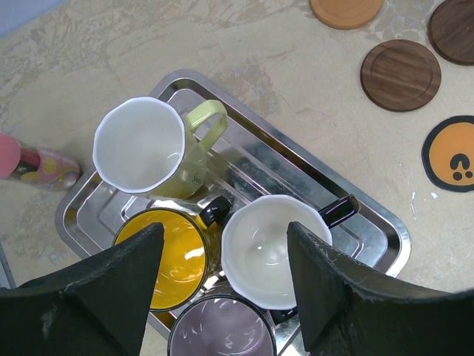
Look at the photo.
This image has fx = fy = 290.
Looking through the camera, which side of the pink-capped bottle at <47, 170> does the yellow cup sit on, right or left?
Right.

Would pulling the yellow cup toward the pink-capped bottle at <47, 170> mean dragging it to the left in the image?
Yes.

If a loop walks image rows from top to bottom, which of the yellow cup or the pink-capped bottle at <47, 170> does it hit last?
The yellow cup.

